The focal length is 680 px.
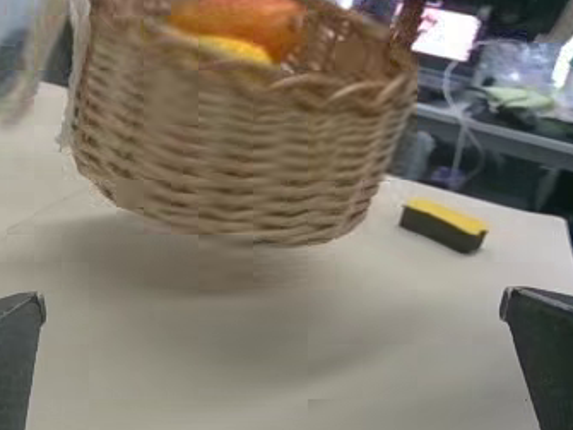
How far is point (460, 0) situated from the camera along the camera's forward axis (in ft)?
1.243

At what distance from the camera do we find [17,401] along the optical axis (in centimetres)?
8.4

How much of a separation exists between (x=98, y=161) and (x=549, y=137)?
1.078 m

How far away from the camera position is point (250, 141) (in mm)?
329

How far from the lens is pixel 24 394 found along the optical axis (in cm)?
8.8

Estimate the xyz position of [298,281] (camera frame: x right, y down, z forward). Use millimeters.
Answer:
(7, 43, 433)

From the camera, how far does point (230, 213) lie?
1.134 ft

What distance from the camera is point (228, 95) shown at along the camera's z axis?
1.047ft

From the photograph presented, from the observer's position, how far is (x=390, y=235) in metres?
0.569

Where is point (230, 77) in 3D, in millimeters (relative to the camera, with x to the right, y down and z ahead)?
(-26, -63, 315)

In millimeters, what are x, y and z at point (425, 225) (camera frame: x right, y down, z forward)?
(113, 9, 577)

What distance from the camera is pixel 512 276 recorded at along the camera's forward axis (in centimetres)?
55.0

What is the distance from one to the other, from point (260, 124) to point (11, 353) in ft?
0.825

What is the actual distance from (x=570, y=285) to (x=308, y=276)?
0.802 ft

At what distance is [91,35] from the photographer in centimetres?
34.0
